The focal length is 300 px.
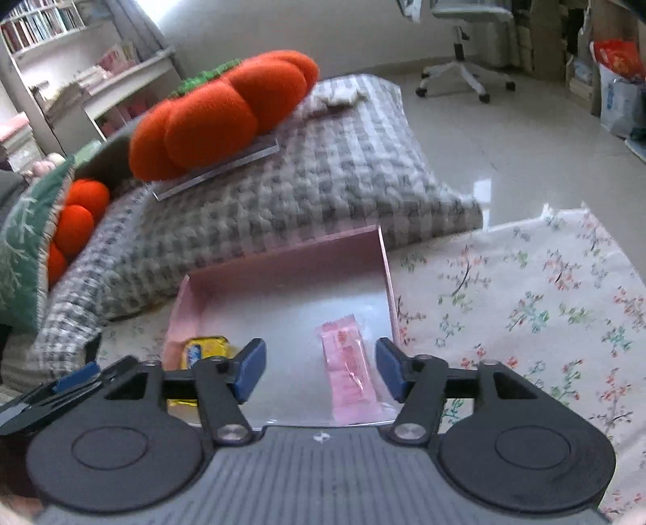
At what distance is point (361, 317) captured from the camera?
0.981 feet

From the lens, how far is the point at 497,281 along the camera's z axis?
273 millimetres

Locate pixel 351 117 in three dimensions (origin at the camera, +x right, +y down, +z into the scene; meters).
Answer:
(0.052, -0.263, 0.453)

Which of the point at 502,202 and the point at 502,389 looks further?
the point at 502,202

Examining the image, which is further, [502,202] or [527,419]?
[502,202]

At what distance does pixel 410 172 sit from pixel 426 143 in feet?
2.84

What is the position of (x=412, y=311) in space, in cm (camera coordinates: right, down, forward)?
(9.2, 3.6, 28.6)

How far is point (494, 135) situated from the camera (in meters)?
0.97

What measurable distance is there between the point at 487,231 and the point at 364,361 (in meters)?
0.21

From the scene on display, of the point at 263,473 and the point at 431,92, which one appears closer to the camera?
the point at 263,473

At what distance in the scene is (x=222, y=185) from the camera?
41.8cm

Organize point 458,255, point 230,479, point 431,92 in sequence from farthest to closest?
point 431,92 > point 458,255 > point 230,479

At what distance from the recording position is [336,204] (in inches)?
13.11

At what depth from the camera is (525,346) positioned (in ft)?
0.73

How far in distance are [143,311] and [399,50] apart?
2.10m

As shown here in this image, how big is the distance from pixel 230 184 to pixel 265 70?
0.18m

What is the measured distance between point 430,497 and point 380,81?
2.599ft

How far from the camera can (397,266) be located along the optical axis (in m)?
0.33

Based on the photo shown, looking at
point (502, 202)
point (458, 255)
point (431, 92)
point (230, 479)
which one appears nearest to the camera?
point (230, 479)

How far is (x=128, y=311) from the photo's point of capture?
16.06 inches

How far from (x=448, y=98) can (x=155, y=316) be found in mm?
1588

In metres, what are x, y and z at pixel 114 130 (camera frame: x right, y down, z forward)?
(-1.193, -0.832, 1.283)

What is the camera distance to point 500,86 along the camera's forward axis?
3.984 ft
